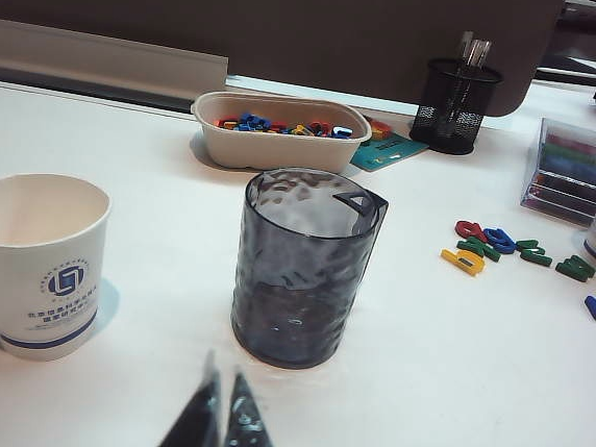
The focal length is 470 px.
Toward which side of the frame must the white paper cup @ 29,230 be moved to get to the dark tumbler @ 312,222? Say left or right.
right
Does the dark tumbler @ 312,222 measure narrower than 10 centimeters? Return a boolean.
true
